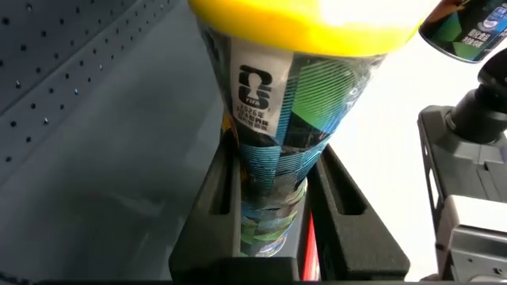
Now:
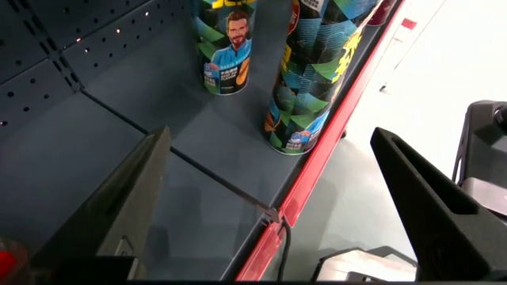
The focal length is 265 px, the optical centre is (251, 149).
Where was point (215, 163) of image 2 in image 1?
out of view
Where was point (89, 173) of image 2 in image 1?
out of view
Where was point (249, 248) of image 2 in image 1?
out of view
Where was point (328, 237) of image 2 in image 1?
hidden
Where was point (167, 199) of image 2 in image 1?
out of view
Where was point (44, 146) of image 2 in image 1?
out of view
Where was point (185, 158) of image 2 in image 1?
out of view
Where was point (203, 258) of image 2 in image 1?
out of view
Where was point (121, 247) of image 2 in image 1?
on the gripper
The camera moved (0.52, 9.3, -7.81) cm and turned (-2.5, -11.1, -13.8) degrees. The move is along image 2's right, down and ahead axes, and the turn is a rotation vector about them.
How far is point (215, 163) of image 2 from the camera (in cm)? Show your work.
In image 1: out of view, so can't triangulate
Depth ≈ 30.0 cm
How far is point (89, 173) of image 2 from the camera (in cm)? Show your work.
In image 1: out of view, so can't triangulate
Depth ≈ 28.4 cm
